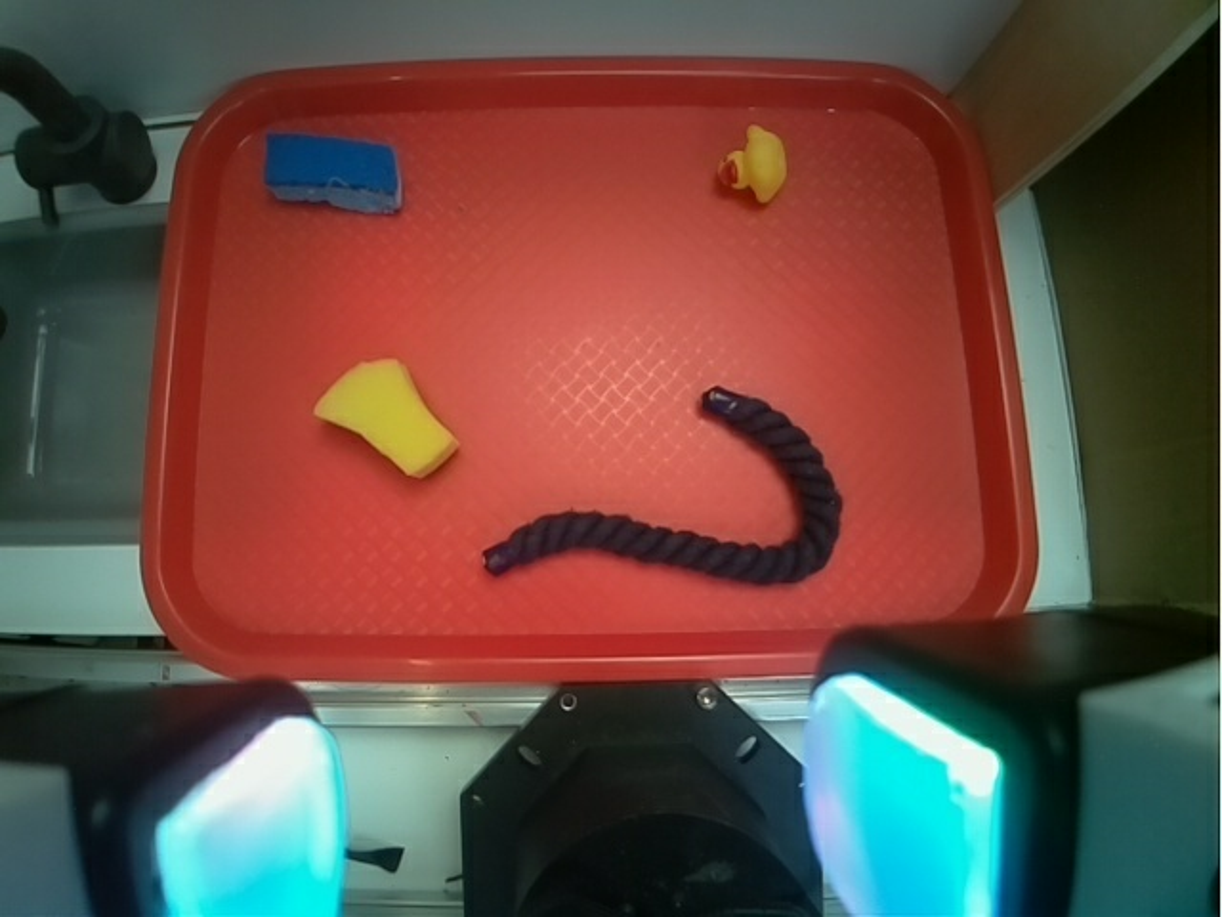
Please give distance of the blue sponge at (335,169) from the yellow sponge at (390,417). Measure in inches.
approx 5.2in
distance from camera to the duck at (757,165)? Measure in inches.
Close to 11.4in.
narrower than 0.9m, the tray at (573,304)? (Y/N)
Y
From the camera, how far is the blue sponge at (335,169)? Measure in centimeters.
Estimated at 29.6cm.
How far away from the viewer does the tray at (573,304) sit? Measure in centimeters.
29.9cm or so.
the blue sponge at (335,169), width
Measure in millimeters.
Around 33mm, I'd say.
